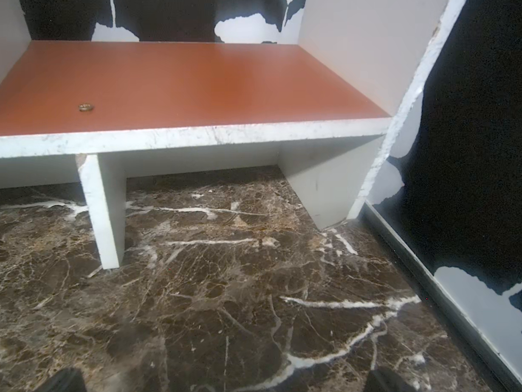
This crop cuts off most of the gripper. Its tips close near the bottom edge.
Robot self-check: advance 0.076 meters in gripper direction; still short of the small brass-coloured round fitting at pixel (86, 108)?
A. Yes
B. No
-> A
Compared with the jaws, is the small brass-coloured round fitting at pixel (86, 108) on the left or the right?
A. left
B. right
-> A
